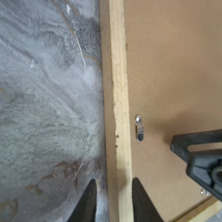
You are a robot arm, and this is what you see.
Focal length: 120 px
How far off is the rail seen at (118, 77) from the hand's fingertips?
~79 mm
